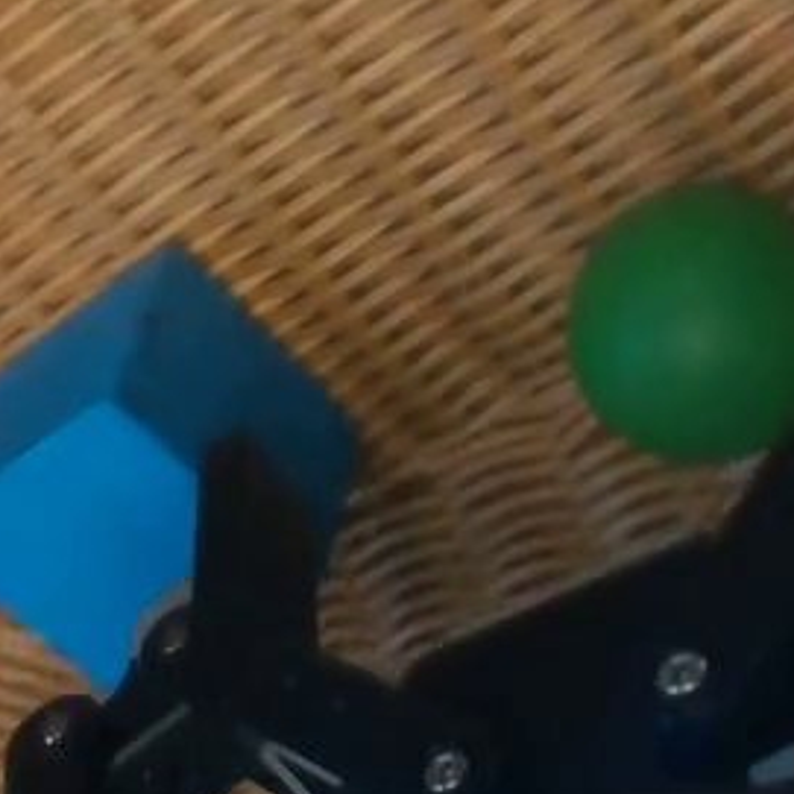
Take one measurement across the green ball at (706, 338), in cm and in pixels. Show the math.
Physical size ≈ 4.2 cm
Opposite edges: (706, 186), (706, 461)
Size in pixels = 461 - 186 = 275 px
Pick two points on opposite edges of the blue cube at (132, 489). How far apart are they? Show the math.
Physical size ≈ 6.7 cm
Opposite edges: (9, 613), (276, 346)
Size in pixels = sqrt((276 - 9)^2 + (613 - 346)^2) = 378 px
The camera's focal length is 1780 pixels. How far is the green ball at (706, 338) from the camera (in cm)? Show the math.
Distance = focal length * physical size / size in pixels = 1780 * 4.2 / 275 = 27.2 cm
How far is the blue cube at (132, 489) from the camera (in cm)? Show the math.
Distance = focal length * physical size / size in pixels = 1780 * 6.7 / 378 = 31.6 cm
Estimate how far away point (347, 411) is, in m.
0.334
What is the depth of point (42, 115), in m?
0.308
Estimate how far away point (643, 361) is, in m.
0.270
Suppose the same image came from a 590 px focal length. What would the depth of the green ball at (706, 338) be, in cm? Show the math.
Distance = focal length * physical size / size in pixels = 590 * 4.2 / 275 = 9.0 cm
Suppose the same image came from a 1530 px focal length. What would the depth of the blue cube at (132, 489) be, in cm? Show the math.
Distance = focal length * physical size / size in pixels = 1530 * 6.7 / 378 = 27.1 cm
